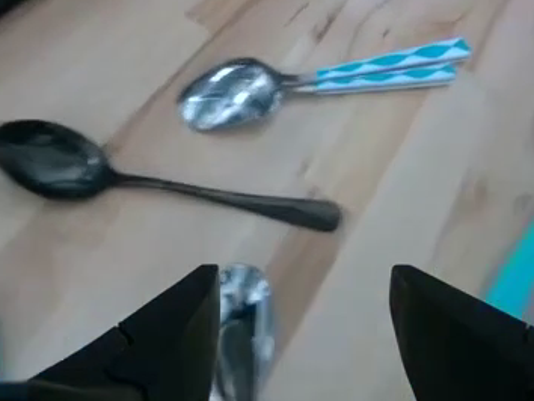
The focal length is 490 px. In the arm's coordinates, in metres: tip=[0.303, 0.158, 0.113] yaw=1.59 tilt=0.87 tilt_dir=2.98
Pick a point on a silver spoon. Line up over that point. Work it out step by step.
Silver spoon: at (243, 321)
Spot straight below the gripper: (233, 372)
Offset right in the picture ≈ 0.002 m
Offset up in the picture ≈ 0.020 m
Picture right, in the arm's axes = (cos(yaw), sin(yaw)) = (cos(1.59), sin(1.59)) = (-0.019, 1.000)
Picture up, in the arm's axes = (-sin(yaw), cos(yaw)) = (-1.000, -0.019)
Move = offset right · picture right + offset up · picture up = 0.002 · (-0.019, 1.000) + 0.020 · (-1.000, -0.019) = (-0.020, 0.002) m
New position = tip + move = (0.303, 0.158) + (-0.020, 0.002) = (0.283, 0.160) m
Length of the move = √((-0.020)² + 0.002²) = 0.02010 m
Already lined up (within 0.02 m)? 0.02010 ≥ 0.02, so no
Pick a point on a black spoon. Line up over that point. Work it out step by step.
Black spoon: at (77, 169)
Spot straight below the gripper: (233, 372)
Offset right in the picture ≈ -0.075 m
Offset up in the picture ≈ 0.085 m
Picture right, in the arm's axes = (cos(yaw), sin(yaw)) = (cos(1.59), sin(1.59)) = (-0.019, 1.000)
Picture up, in the arm's axes = (-sin(yaw), cos(yaw)) = (-1.000, -0.019)
Move = offset right · picture right + offset up · picture up = -0.075 · (-0.019, 1.000) + 0.085 · (-1.000, -0.019) = (-0.084, -0.077) m
New position = tip + move = (0.303, 0.158) + (-0.084, -0.077) = (0.219, 0.081) m
Length of the move = √((-0.084)² + (-0.077)²) = 0.114 m
Already lined up (within 0.02 m)? 0.114 ≥ 0.02, so no
